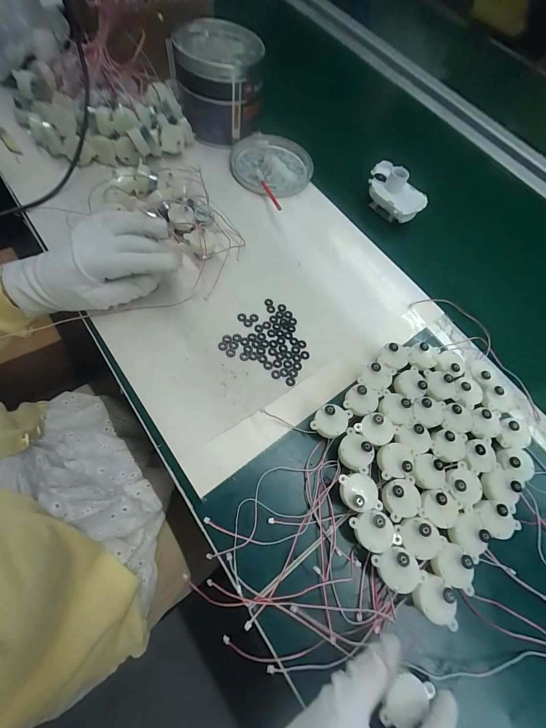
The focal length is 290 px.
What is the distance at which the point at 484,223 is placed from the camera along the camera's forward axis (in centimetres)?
68.3

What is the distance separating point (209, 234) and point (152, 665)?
36.88 inches

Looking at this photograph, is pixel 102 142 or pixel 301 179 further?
pixel 301 179

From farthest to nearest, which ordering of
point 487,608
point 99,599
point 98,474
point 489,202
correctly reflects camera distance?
1. point 489,202
2. point 98,474
3. point 99,599
4. point 487,608

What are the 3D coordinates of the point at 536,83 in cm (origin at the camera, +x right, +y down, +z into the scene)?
(81.6, -86.7, 90.0)

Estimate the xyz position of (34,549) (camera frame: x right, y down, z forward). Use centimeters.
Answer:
(-18.0, 14.0, 21.9)

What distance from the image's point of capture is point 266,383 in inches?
12.72

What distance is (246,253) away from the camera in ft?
1.280

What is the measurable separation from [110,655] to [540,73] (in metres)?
1.631

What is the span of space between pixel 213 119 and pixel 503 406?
54.7 centimetres

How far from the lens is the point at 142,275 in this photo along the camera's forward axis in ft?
1.006

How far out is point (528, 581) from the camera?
27.0 centimetres

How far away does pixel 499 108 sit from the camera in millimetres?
1048

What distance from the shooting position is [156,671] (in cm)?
66.4

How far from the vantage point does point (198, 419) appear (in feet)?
0.970

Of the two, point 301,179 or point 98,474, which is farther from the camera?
point 301,179

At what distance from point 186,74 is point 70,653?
0.687 metres

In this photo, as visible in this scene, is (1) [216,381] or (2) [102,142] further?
(2) [102,142]

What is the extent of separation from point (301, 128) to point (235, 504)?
963 mm

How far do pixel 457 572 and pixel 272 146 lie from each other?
0.608 meters

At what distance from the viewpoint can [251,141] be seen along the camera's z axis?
0.473 metres

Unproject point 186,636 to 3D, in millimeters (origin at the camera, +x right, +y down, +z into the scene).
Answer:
(-216, 676, 723)

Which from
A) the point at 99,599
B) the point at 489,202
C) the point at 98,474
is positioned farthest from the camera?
the point at 489,202
